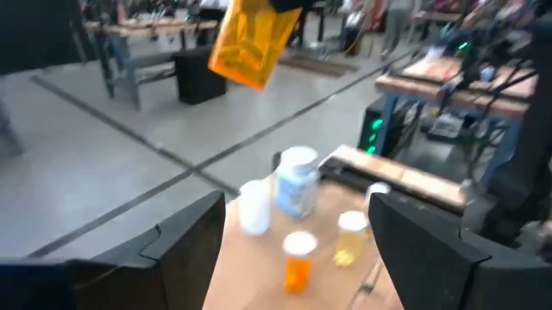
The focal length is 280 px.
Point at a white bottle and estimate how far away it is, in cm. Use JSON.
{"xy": [296, 171], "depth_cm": 34.2}
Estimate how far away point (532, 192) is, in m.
0.462
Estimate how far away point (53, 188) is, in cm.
195.1
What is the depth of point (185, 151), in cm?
247.4
